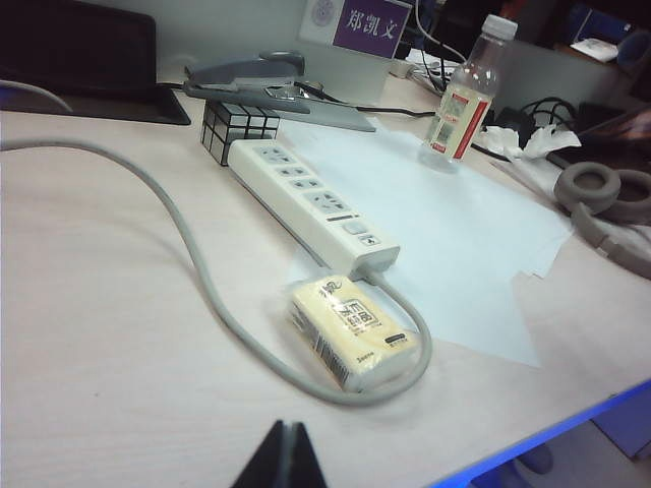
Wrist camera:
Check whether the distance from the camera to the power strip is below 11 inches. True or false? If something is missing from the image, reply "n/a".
false

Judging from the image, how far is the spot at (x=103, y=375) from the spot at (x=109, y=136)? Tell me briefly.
About 11.5 inches.

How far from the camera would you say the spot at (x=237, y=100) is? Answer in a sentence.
The depth is 18.5 inches.

